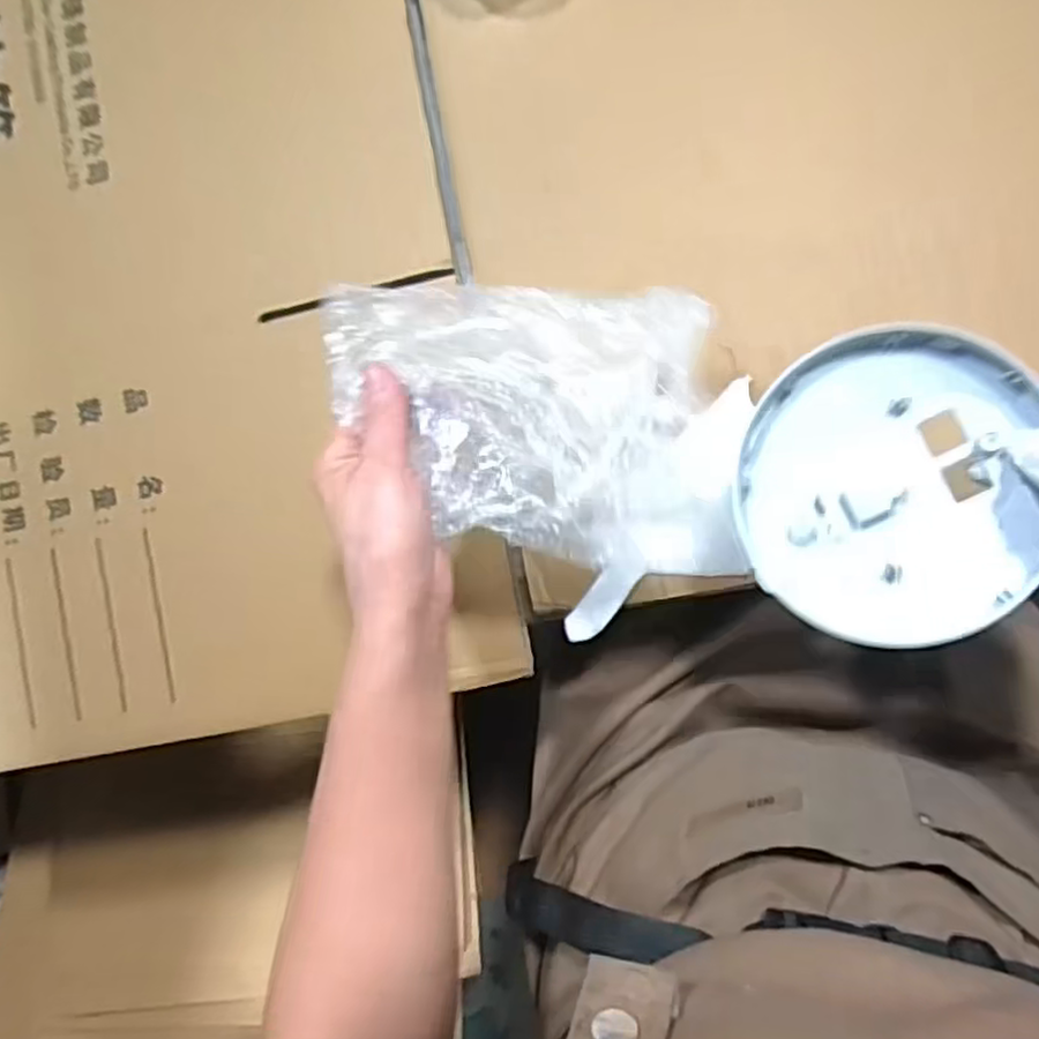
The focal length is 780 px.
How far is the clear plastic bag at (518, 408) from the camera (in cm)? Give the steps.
Edges: (331, 405), (703, 405)
True size ≈ 18.4 cm
Size in pixels = 703 − 331 = 372 px
Depth = focal length × true size ÷ size in pixels = 780 × 18.4 ÷ 372 = 38.6 cm
